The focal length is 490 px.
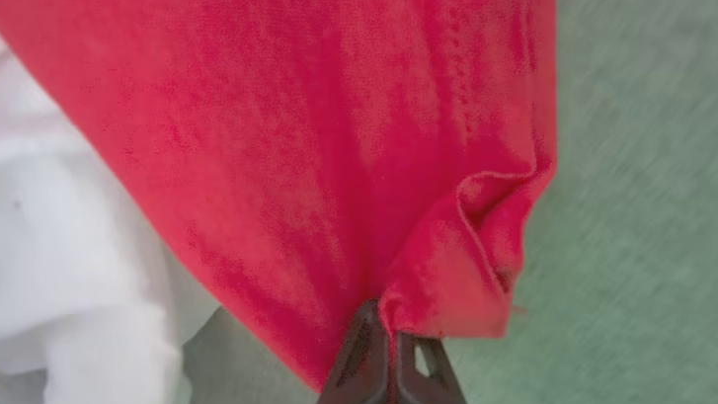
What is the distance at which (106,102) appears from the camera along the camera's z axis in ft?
0.352

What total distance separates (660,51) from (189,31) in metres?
0.096

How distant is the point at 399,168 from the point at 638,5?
0.056 meters

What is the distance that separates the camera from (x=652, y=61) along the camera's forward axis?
0.097 meters

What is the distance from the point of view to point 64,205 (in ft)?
0.362

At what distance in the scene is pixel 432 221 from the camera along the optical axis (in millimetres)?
103

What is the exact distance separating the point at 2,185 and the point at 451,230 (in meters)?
0.098

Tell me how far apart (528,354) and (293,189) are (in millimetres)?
71

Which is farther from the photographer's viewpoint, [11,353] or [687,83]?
[11,353]

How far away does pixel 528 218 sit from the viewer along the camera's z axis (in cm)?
11.0

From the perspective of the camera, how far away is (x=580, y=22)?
10.0 centimetres

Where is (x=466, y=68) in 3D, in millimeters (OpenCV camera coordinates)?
(22, -26, 100)

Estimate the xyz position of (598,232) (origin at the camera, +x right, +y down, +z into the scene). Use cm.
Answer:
(5.3, 0.7, 10.6)

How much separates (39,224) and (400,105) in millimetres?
84

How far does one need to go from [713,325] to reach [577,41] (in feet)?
0.228

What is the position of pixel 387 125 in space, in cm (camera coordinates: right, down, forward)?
(0.6, -1.6, 10.7)

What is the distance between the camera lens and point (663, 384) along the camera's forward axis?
0.109 m

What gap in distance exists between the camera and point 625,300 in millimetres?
107

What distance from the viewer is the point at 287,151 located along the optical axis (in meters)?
0.112
